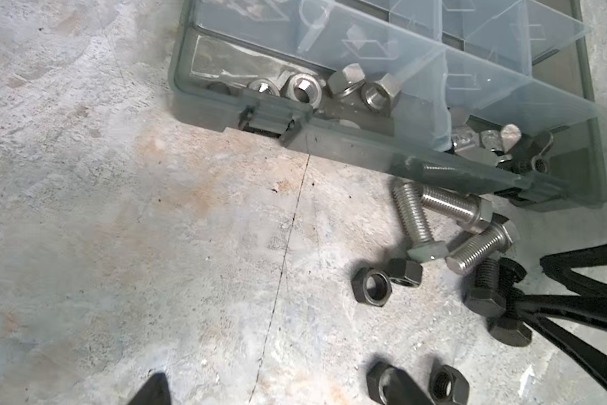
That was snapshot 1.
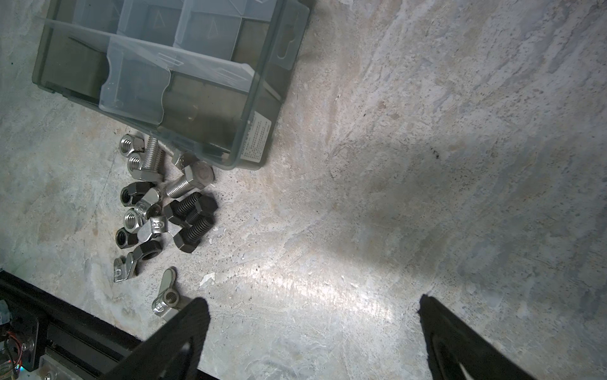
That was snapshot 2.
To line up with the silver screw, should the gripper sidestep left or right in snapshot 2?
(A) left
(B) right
A
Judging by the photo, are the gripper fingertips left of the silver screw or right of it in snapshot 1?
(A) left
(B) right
A
